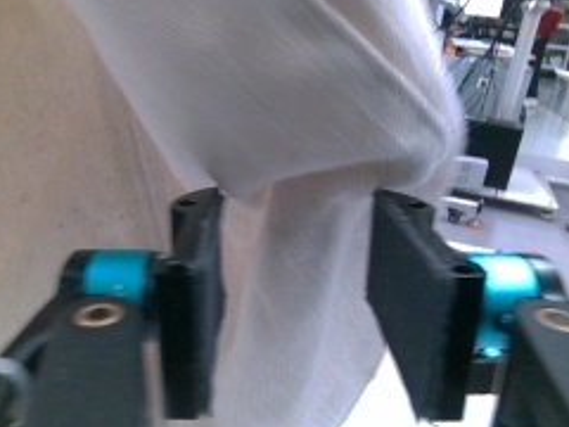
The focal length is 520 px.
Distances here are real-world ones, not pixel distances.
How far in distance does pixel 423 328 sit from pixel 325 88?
6.3 centimetres

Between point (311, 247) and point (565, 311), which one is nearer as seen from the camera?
point (565, 311)

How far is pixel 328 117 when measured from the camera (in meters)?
0.13

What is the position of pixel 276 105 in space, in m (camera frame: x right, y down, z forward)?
(-0.002, -0.027, 0.130)

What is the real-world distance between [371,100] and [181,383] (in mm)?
82

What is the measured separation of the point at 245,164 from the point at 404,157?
0.143 ft

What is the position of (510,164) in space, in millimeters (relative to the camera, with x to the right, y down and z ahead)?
(1221, -265, 2877)

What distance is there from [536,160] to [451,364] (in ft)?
13.36

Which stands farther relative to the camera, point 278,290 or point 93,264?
point 278,290

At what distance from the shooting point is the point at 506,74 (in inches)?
117.64

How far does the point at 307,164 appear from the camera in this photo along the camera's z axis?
0.462ft

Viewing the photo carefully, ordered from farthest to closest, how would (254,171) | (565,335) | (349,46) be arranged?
(254,171) > (349,46) > (565,335)

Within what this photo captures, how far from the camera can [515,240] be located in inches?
99.27

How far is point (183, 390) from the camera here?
8.7 centimetres

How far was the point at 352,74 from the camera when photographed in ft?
0.41

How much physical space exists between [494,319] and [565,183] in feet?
12.02

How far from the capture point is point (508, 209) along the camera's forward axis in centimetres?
284.4

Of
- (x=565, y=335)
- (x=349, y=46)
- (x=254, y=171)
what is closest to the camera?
(x=565, y=335)

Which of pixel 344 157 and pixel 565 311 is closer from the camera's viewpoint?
pixel 565 311

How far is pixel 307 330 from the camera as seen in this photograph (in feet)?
0.53

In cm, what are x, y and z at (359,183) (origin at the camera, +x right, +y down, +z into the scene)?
(2.1, -0.8, 14.8)

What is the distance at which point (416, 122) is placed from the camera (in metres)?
0.14

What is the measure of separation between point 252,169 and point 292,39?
40 millimetres
